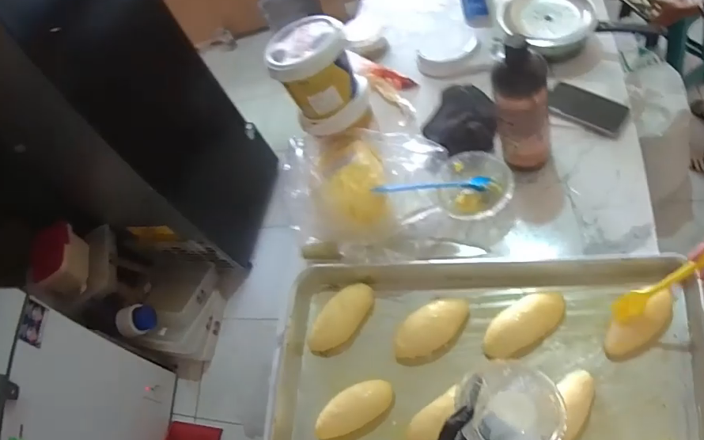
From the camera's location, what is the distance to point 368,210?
30.02 inches

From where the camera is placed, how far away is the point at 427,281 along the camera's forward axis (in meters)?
0.684

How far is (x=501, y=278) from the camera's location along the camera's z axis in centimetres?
63.8

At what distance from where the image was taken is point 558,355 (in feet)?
1.914

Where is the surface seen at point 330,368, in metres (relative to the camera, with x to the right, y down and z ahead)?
(-0.038, 0.222, 0.721)

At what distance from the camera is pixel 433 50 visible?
92.8 cm

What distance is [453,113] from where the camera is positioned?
82.6cm

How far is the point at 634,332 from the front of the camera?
52.5 cm

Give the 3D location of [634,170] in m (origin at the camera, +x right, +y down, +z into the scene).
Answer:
(0.444, -0.087, 0.682)

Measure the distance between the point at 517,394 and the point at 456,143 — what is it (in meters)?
0.432

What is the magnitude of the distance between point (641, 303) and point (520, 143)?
297 millimetres

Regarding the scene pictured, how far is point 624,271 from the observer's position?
58.0cm

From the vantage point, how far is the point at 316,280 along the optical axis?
74.3 cm

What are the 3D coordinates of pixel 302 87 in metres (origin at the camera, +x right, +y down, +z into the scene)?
(-0.083, -0.202, 0.738)
